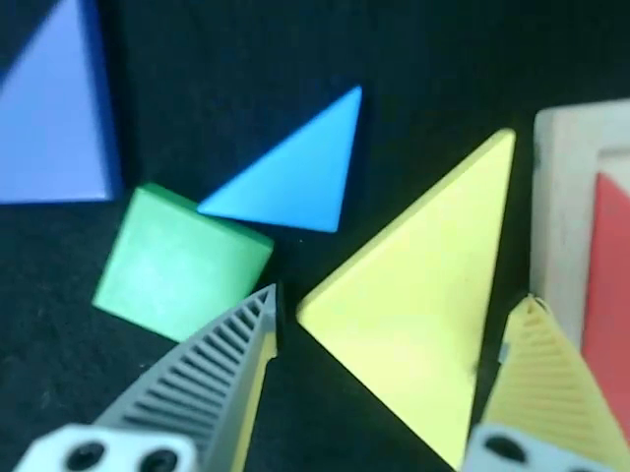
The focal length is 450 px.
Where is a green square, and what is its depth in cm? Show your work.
Position in the image: (178, 260)
Opposite edges: (115, 241), (244, 296)
Apparent size = √((244 - 115)² + (296 - 241)²) = 140 px
Physical size ≈ 3.3 cm
Depth = focal length · physical size / apparent size = 450 · 3.3 / 140 = 10.6 cm
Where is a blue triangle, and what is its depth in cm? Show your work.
Position in the image: (290, 172)
Opposite edges: (276, 145), (338, 226)
Apparent size = √((338 - 276)² + (226 - 145)²) = 102 px
Physical size ≈ 2.4 cm
Depth = focal length · physical size / apparent size = 450 · 2.4 / 102 = 10.6 cm
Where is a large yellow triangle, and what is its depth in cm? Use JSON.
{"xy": [423, 325], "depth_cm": 11.2}
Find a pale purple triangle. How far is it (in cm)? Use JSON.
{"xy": [54, 118], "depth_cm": 10.0}
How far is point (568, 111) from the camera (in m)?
0.099
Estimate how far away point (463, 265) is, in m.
0.107
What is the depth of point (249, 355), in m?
0.096
